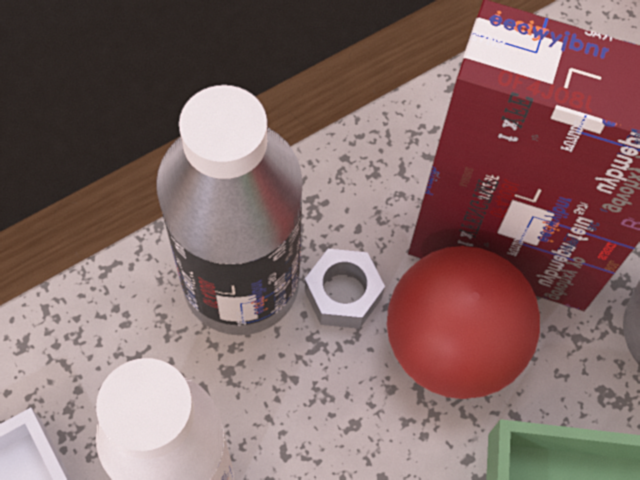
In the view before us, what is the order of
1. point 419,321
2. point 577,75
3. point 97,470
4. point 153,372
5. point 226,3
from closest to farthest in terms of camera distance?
point 153,372 < point 577,75 < point 419,321 < point 97,470 < point 226,3

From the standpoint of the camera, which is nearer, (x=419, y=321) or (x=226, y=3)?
(x=419, y=321)

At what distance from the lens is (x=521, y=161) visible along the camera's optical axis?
0.394m

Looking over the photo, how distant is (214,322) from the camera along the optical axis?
1.570 feet

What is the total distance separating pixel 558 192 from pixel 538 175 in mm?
13

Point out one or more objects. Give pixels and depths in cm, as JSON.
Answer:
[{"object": "ball", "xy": [463, 322], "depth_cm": 42.6}, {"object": "nut", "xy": [349, 267], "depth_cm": 49.3}]

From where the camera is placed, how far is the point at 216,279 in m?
0.423

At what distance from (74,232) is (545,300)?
2.495ft

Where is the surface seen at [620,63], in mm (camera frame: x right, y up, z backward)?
(104, 61, -363)

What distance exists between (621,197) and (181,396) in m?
0.181

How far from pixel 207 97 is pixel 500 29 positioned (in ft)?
0.346

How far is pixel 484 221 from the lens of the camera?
44.8 centimetres

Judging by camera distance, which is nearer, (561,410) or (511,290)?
(511,290)

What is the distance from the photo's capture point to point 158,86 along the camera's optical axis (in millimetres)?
1094

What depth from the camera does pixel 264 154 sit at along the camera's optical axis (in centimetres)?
37.7

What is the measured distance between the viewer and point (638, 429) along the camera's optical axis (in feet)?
1.564

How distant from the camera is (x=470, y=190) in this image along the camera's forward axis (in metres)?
0.428

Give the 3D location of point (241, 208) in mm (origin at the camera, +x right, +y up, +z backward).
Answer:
(-29, 11, -381)
